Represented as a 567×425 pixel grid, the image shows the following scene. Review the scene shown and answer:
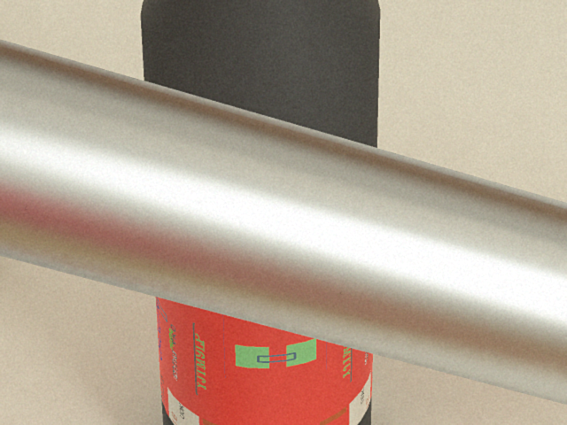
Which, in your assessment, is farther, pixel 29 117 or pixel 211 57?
pixel 211 57

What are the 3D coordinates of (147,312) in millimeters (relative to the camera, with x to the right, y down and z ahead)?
(-62, 45, 1141)

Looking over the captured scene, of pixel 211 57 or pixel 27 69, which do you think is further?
pixel 211 57

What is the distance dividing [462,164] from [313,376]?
25.5 centimetres

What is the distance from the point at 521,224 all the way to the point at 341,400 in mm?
416

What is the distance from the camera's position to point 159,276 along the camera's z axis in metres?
0.583

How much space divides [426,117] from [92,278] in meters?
0.668

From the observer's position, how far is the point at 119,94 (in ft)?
1.895

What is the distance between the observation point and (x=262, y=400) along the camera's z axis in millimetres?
993

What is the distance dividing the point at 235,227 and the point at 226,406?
42.8 centimetres

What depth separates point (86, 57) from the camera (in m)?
1.284

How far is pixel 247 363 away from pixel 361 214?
1.310 ft

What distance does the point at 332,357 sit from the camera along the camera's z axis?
3.248 feet

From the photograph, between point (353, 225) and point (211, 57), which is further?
point (211, 57)

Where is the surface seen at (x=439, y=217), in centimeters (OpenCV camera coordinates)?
(3.7, 0.1, 59.4)

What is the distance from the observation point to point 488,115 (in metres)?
1.246

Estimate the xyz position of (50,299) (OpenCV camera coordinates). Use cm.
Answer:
(-10.6, 4.0, 114.8)

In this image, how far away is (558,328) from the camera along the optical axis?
1.974ft

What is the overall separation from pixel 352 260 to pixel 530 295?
45mm

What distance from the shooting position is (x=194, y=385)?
1.002 m

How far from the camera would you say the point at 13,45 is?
581 millimetres
